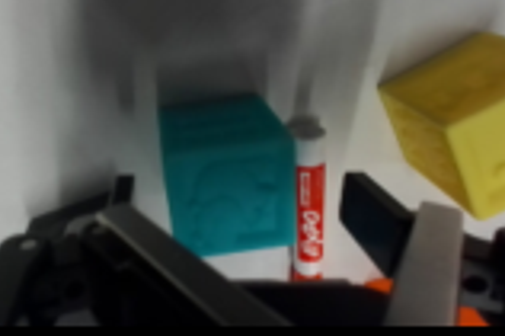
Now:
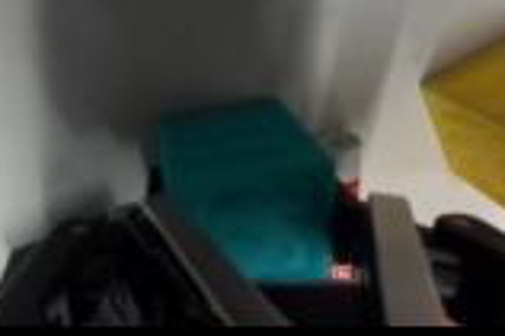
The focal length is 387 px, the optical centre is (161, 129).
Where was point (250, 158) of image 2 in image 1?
[228, 139]
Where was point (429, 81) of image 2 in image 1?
[384, 84]
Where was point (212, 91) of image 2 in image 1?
[203, 87]
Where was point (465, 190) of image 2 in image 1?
[416, 178]
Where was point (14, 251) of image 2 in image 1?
[33, 218]
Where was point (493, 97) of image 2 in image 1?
[430, 97]
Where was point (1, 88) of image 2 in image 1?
[30, 79]
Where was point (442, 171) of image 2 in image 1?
[399, 161]
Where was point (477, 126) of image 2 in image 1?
[417, 121]
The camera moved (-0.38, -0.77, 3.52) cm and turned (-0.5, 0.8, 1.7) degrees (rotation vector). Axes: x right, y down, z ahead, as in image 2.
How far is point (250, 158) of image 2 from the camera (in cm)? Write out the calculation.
Match in image 1: (228, 139)
Lens distortion: small
Corrected for the turn = (228, 139) rotated by (0.5, -0.8, -1.7) degrees = (223, 134)
Disparity in x = 223 - 250 = -27 px
Pixels from centre = 223 - 161 = 62 px
Depth = (focal length * move right - pixels from centre * move ahead) / disparity = (387 * (-0.38) - 62 * 3.52) / (-27) = (-147.06 - 218.24) / (-27) = -365.3 / (-27) = 13.5 cm
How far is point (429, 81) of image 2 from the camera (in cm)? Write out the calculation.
Match in image 1: (384, 84)
Lens distortion: small
Corrected for the turn = (384, 84) rotated by (0.5, -0.8, -1.7) degrees = (376, 74)
Disparity in x = 376 - 429 = -53 px
Pixels from centre = 376 - 161 = 215 px
Depth = (focal length * move right - pixels from centre * move ahead) / disparity = (387 * (-0.38) - 215 * 3.52) / (-53) = (-147.06 - 756.8) / (-53) = -903.86 / (-53) = 17.1 cm
